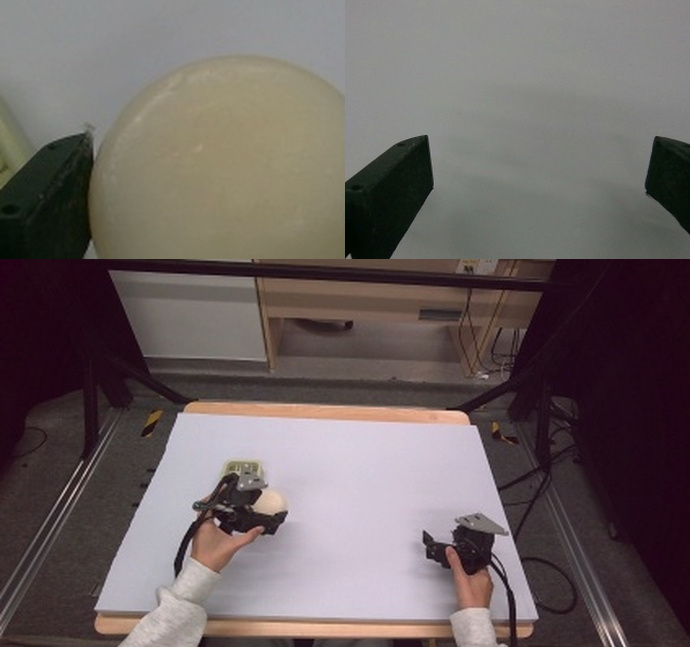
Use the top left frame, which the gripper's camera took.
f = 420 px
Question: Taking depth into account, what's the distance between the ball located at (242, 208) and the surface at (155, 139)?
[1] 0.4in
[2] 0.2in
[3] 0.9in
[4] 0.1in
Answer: 3

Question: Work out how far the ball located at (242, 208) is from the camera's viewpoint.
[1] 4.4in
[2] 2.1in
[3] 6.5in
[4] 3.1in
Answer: 4

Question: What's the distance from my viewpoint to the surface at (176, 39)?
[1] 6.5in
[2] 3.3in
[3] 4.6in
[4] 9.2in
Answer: 4

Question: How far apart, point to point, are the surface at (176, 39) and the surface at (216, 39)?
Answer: 0.9in

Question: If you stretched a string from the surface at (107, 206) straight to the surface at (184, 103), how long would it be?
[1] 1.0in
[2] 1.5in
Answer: 1

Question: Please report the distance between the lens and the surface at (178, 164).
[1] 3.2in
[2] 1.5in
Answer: 1

